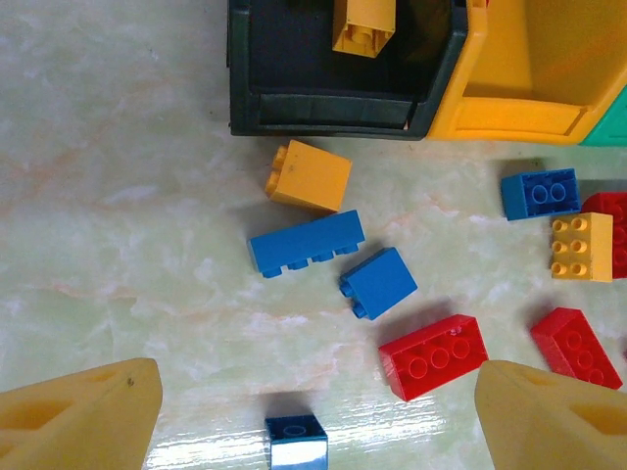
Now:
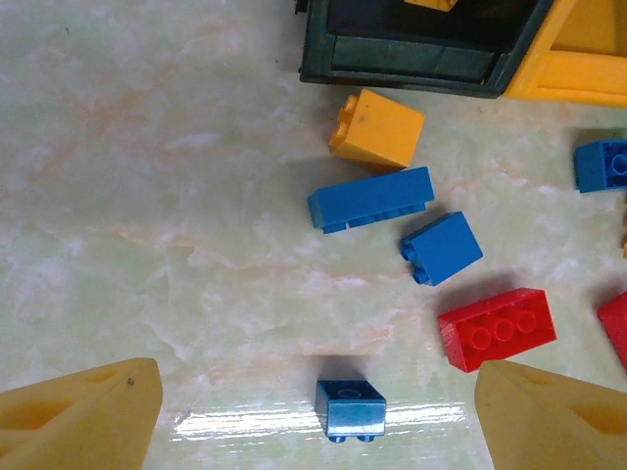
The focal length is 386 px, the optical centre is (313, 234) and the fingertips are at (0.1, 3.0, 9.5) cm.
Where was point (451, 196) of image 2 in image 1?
[386, 231]
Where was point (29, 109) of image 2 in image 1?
out of view
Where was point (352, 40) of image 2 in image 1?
[275, 97]
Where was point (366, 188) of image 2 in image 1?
[300, 233]
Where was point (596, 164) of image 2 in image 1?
[518, 194]
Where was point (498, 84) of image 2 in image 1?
[419, 129]
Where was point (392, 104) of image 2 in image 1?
[320, 152]
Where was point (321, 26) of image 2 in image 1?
[244, 87]
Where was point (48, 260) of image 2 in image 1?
out of view
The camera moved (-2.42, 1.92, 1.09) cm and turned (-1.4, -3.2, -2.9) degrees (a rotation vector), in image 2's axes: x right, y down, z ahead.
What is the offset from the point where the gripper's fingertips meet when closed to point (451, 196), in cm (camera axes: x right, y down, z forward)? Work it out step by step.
Same point in image 1: (386, 231)
Lens distortion: small
With the camera's turn undone = (386, 231) rotated by (1.4, 3.2, 2.9) degrees = (409, 226)
Disparity in x = 409 − 451 = -42 px
Pixels from centre = 409 − 313 = 96 px
Depth = (focal length × move right − pixels from centre × move ahead) / disparity = (386 × (-2.42) − 96 × 1.09) / (-42) = (-934.12 − 104.64) / (-42) = -1038.76 / (-42) = 24.7 cm
Right of the camera = (x − centre x) × depth / focal length = (451 − 313) × 24.7 / 386 = 8.8 cm
Down from the camera = (y − centre y) × depth / focal length = (196 − 234) × 24.7 / 386 = -2.4 cm
Offset = (right, down, depth) − fingertips = (8.8, -2.4, 24.7) − (0.1, 3.0, 9.5) = (8.7, -5.4, 15.2) cm
If I closed now, would that point be between the fingertips? no
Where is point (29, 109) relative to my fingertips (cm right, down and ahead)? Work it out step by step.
Same point in image 1: out of view, so can't triangulate
Depth ≈ 20.5 cm
Right of the camera ≈ -15.3 cm
Down from the camera ≈ -6.8 cm
Offset = (right, down, depth) − fingertips = (-15.3, -6.8, 20.5) − (0.1, 3.0, 9.5) = (-15.4, -9.8, 11.0) cm
If I closed now, would that point be between the fingertips? no
